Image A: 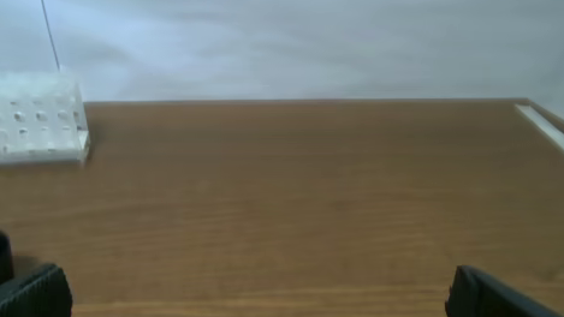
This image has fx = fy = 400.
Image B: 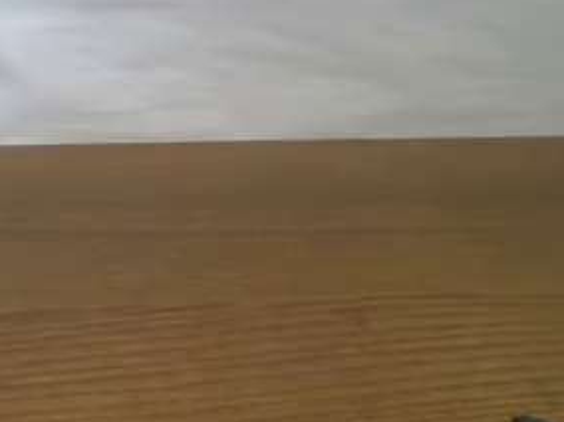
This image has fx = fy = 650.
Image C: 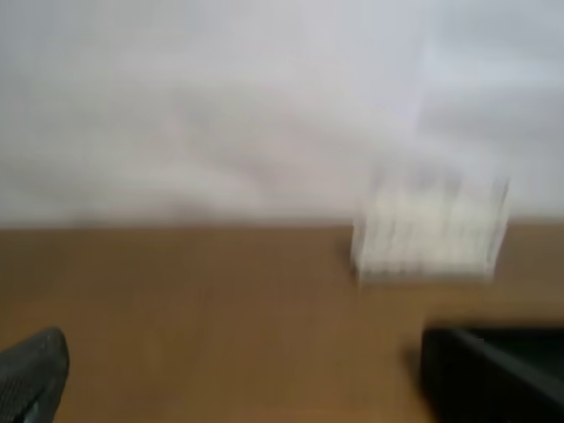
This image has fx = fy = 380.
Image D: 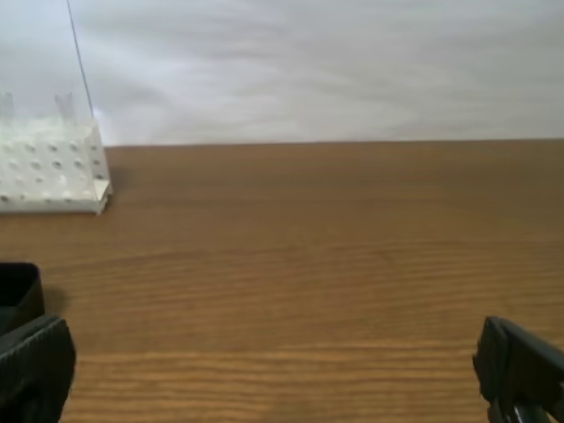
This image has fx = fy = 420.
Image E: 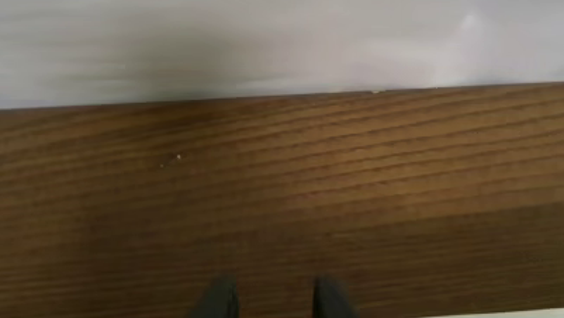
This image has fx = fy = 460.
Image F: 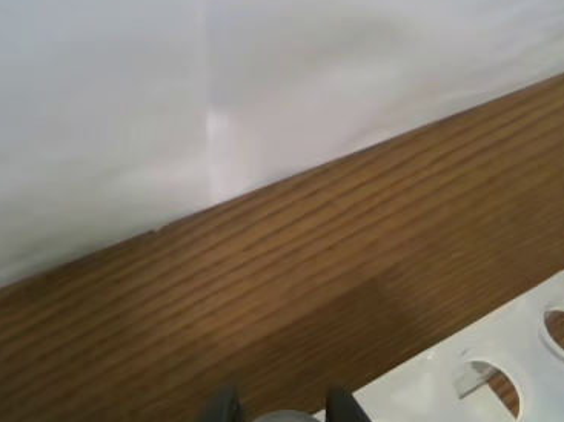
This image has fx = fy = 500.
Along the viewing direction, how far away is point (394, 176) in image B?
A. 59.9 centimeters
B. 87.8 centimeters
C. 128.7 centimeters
A

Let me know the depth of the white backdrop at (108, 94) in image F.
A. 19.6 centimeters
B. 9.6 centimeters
A

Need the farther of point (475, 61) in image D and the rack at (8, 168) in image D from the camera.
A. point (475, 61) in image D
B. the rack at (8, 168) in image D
A

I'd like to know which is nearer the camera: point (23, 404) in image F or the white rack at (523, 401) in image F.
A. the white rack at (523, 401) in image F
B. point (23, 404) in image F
A

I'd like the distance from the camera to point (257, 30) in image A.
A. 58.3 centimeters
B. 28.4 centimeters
A

